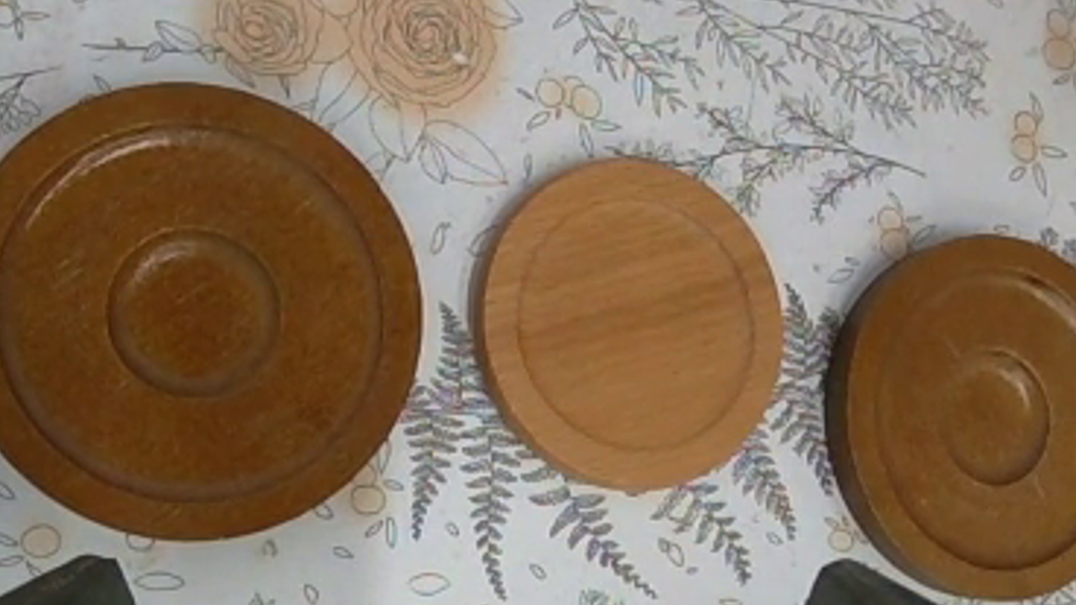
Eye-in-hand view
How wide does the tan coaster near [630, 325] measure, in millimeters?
I'd estimate 89 millimeters.
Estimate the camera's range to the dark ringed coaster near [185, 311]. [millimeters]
Its depth is about 270 millimeters.
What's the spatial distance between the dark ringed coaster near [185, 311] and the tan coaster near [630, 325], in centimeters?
Best guess: 11.6 centimeters.
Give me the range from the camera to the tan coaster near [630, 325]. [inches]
Roughly 12.0 inches.
